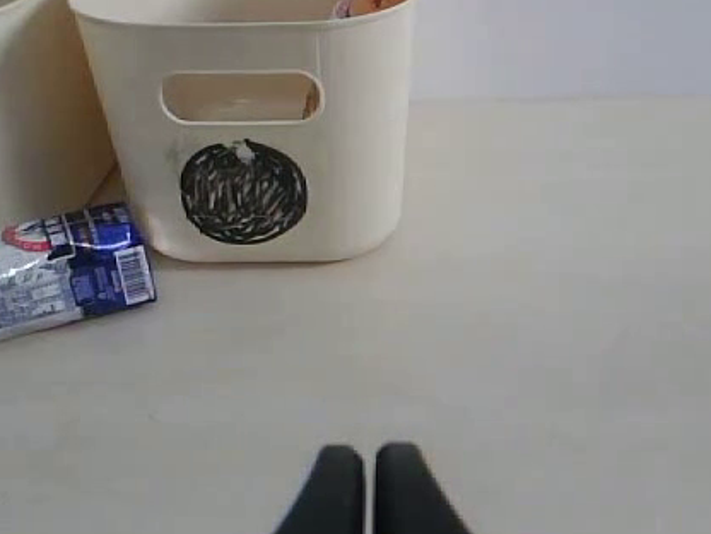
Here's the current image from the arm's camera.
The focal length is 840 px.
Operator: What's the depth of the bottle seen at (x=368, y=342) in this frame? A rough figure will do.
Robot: There isn't a bottle in this view.
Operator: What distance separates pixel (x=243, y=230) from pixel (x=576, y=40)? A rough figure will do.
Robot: It comes to 33 cm.
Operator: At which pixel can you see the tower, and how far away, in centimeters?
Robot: I can't tell, because I don't see any tower.
